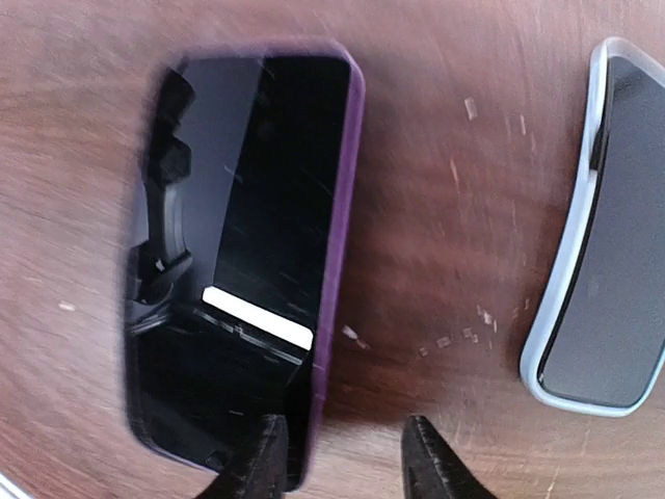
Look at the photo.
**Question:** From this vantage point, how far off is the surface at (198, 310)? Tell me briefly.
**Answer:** Estimated at 11 centimetres.

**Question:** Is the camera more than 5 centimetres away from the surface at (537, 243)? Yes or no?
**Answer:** yes

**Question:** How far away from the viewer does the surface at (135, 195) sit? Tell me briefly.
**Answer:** About 12 centimetres from the camera.

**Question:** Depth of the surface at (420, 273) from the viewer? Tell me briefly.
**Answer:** The camera is 12 centimetres from the surface at (420, 273).

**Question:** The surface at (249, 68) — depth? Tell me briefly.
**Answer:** Looks like 11 centimetres.

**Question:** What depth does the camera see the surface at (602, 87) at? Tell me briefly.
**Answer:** Approximately 10 centimetres.

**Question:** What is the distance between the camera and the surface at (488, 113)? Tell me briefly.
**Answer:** Around 11 centimetres.

